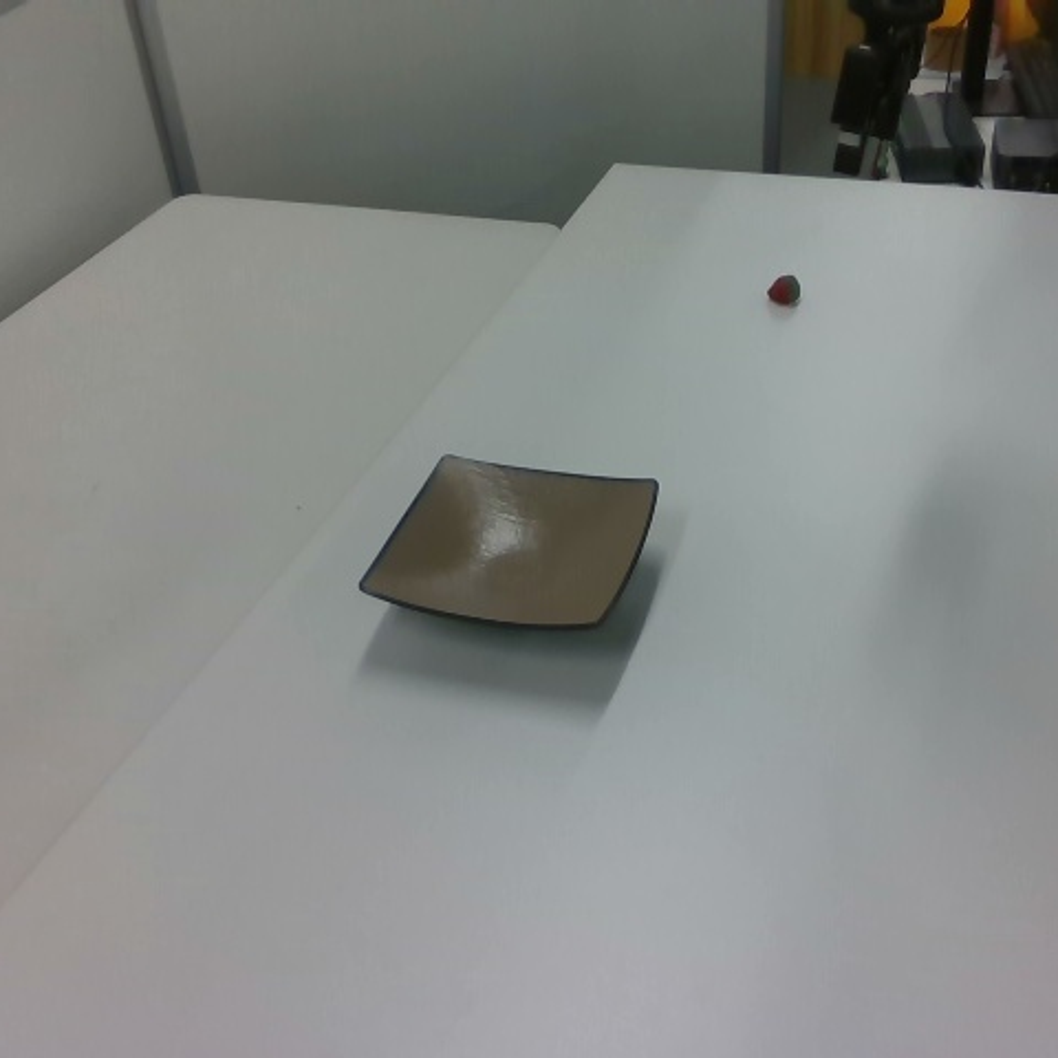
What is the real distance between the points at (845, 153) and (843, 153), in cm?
0.2
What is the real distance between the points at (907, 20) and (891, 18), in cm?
1.2
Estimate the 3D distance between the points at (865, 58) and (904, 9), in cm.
4.8
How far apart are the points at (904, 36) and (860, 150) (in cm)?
9.5
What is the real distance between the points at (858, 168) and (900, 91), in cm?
10.1
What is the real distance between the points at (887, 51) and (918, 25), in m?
0.028
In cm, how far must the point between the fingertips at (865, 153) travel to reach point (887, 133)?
4.4
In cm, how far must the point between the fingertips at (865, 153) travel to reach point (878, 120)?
4.6
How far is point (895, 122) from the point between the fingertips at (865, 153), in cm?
4.7
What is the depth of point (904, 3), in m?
1.012
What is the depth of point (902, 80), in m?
1.109
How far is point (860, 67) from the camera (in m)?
1.018
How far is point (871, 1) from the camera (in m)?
1.020
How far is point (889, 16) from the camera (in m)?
1.019
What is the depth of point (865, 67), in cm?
101.6
